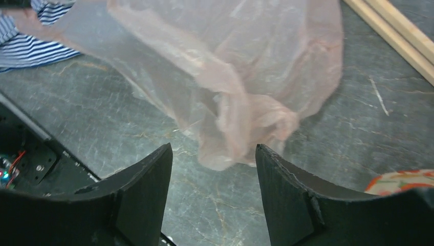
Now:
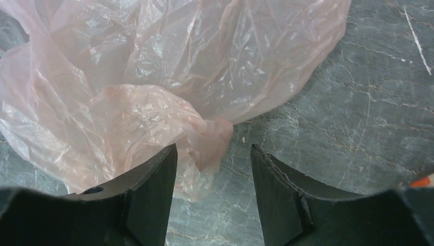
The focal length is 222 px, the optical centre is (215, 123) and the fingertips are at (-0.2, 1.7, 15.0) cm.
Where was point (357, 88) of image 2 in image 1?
[343, 120]
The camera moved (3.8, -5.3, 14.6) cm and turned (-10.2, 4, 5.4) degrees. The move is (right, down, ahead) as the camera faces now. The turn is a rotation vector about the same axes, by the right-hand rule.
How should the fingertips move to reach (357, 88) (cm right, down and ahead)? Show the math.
Same point in image 1: (343, 120)
Lens distortion: small
With the camera's turn undone = (343, 120) rotated by (10.2, -4, -5.4) degrees = (323, 70)
Disparity in x = 323 - 357 = -34 px
Pixels from centre = 323 - 215 = 108 px
Depth = (focal length · move right - pixels from centre · move ahead) / disparity = (222 · 3.8 - 108 · 14.6) / (-34) = (843.6 - 1576.8) / (-34) = -733.2 / (-34) = 21.6 cm
Right of the camera = (x - centre x) · depth / focal length = (357 - 215) · 21.6 / 222 = 13.8 cm
Down from the camera = (y - centre y) · depth / focal length = (88 - 123) · 21.6 / 222 = -3.4 cm
Offset = (right, down, depth) - fingertips = (13.8, -3.4, 21.6) - (-0.2, 1.7, 15.0) = (14.0, -5.1, 6.6) cm
Between the fingers? no
